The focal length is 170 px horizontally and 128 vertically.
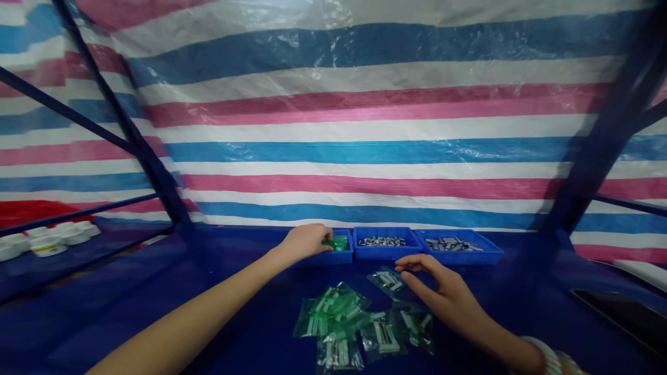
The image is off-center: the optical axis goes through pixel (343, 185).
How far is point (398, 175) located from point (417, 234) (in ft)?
0.654

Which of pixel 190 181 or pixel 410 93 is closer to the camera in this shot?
pixel 410 93

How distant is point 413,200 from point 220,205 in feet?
2.121

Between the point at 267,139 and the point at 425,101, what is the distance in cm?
39.6

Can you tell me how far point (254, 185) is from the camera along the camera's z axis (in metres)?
0.532

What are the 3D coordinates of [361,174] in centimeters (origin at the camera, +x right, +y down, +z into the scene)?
(5.0, -4.1, 46.3)

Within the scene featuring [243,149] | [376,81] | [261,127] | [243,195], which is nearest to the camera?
[376,81]

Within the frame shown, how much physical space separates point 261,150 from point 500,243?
83.0 centimetres

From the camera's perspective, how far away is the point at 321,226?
33.1 cm

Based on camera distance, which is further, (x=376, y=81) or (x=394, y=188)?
(x=394, y=188)

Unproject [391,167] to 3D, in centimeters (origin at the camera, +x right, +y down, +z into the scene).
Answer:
(12.8, -6.4, 44.0)

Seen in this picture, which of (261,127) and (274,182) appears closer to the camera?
(261,127)

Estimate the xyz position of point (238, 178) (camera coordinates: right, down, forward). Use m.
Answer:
(-0.330, -0.029, 0.526)

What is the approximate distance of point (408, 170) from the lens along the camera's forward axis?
43.6 cm

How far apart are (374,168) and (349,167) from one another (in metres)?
0.067

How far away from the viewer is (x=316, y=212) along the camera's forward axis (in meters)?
0.549

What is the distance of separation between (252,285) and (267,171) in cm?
38.1

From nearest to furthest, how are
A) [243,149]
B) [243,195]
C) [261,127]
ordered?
[261,127] < [243,149] < [243,195]

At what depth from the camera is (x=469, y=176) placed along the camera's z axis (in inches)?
16.71

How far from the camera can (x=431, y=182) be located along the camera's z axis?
17.51 inches

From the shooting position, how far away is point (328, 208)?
0.539m

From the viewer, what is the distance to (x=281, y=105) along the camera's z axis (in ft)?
1.285

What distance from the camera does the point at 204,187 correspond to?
1.883 feet
